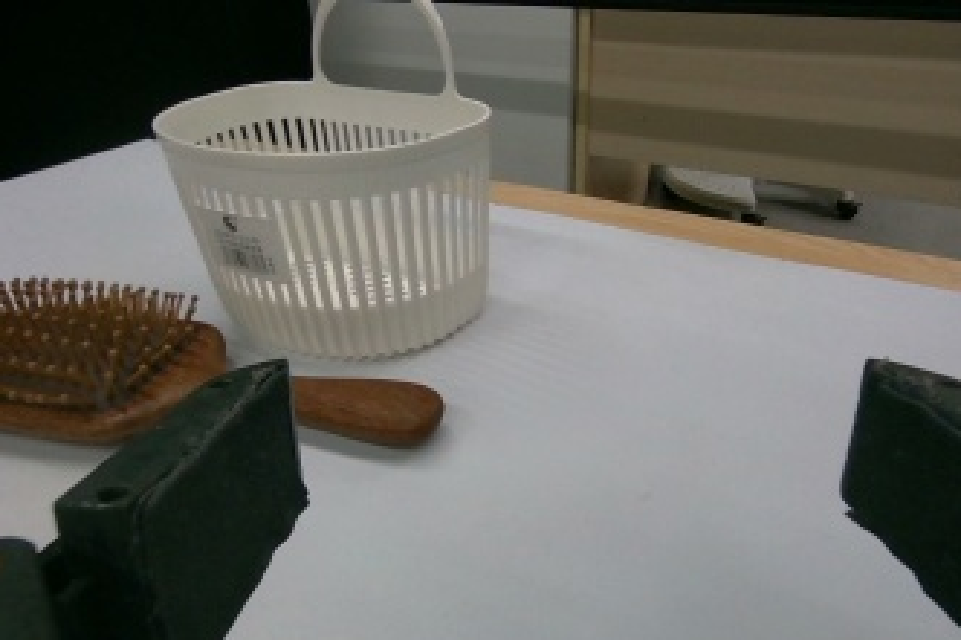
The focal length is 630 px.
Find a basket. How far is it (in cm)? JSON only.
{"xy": [340, 218], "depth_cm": 26.0}
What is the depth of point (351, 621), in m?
0.187
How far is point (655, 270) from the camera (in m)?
0.375
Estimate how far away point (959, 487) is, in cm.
7.5
